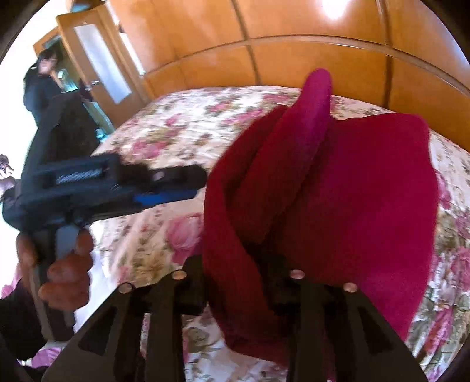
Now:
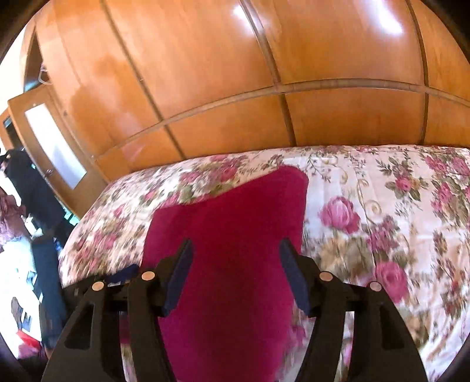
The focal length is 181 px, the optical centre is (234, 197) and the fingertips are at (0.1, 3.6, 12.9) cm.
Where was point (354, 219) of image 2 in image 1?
[447, 197]
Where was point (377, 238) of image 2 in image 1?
[460, 223]
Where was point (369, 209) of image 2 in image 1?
[457, 194]
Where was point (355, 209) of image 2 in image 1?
[448, 188]
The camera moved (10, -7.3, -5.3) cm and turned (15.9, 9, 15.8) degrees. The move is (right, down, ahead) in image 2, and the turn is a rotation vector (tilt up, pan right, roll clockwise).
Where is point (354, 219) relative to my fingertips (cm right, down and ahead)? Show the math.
Same point in image 1: (447, 197)
Lens distortion: too large to triangulate
Depth ≈ 21.2 cm
Right of the camera ≈ 16.9 cm
Down from the camera ≈ 3.2 cm
From the fingertips = (right, down, depth) - fingertips = (16.9, 3.2, 21.2) - (0.1, 3.6, 12.9) = (16.8, -0.4, 8.3) cm
If I closed now, would that point be between the fingertips? no
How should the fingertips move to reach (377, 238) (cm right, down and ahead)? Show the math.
Same point in image 1: (460, 223)
Lens distortion: too large to triangulate
Depth ≈ 17.8 cm
Right of the camera ≈ 18.7 cm
Down from the camera ≈ 5.4 cm
From the fingertips = (right, down, depth) - fingertips = (18.7, 5.4, 17.8) - (0.1, 3.6, 12.9) = (18.6, 1.8, 4.9) cm
If I closed now, would that point be between the fingertips? no
